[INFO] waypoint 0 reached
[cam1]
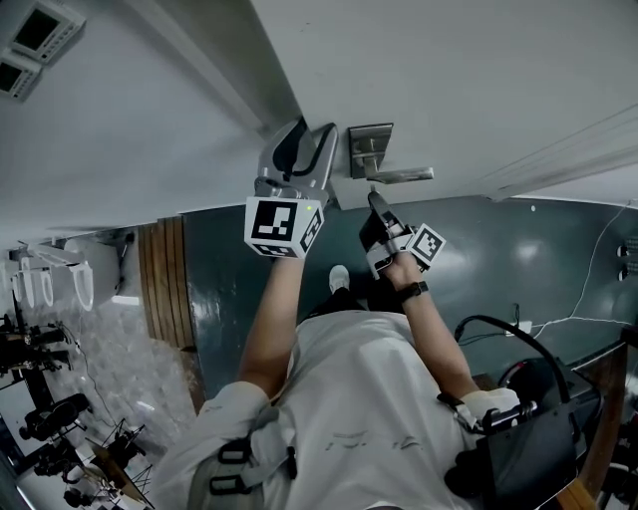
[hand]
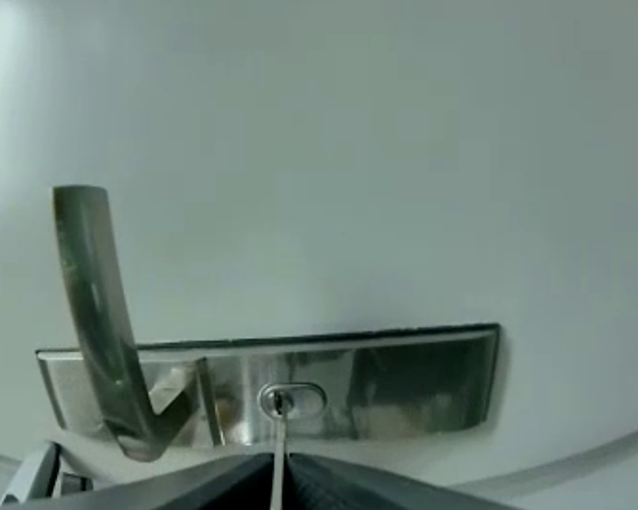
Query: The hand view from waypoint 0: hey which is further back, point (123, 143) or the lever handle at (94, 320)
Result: point (123, 143)
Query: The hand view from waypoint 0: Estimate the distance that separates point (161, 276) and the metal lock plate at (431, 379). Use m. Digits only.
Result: 0.178
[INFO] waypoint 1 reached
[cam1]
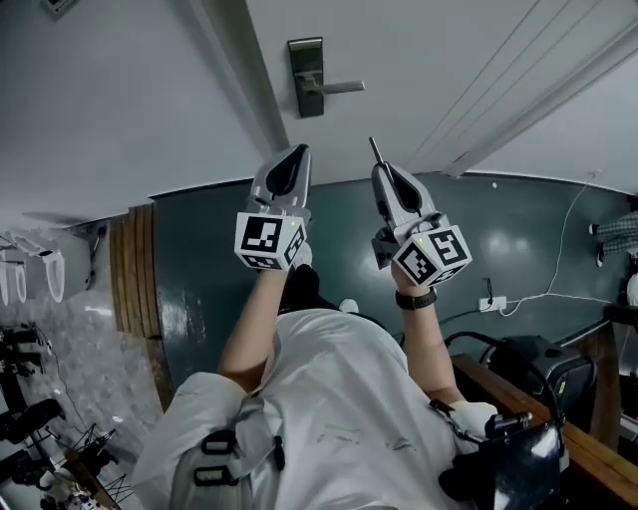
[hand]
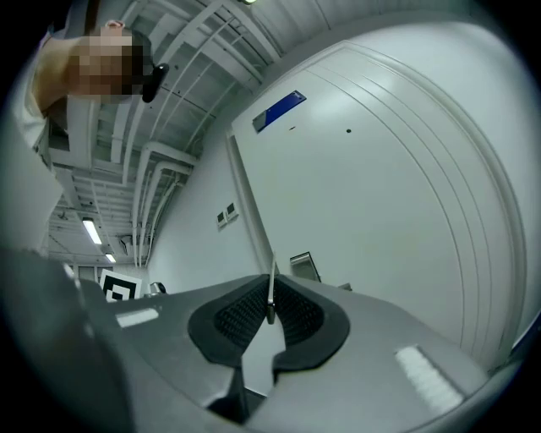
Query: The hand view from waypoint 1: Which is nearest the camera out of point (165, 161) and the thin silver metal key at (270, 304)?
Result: thin silver metal key at (270, 304)
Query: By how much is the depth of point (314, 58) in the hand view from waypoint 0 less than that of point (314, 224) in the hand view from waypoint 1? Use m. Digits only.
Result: 0.227
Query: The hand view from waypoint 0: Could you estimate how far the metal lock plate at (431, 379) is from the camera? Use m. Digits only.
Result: 0.163
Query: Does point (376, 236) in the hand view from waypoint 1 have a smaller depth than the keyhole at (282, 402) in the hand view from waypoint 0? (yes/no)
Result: No
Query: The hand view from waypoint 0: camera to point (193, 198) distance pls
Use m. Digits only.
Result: 0.157
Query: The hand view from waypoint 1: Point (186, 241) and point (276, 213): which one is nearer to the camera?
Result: point (276, 213)
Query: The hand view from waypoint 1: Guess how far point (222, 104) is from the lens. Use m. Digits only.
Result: 0.932
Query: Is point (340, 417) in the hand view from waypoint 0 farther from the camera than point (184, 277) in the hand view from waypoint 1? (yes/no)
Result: No
